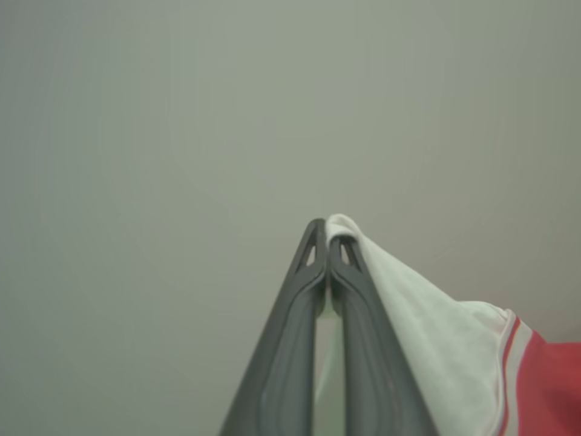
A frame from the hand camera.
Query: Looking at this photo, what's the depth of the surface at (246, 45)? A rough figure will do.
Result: 0.40 m
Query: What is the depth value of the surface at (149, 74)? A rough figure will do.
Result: 0.40 m
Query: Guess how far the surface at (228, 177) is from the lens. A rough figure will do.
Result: 0.47 m
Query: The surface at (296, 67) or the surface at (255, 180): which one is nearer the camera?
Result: the surface at (296, 67)
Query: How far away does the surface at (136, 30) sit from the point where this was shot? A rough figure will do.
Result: 0.39 m
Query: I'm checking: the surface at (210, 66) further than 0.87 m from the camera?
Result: no
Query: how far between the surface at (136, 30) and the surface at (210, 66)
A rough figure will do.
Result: 0.11 m
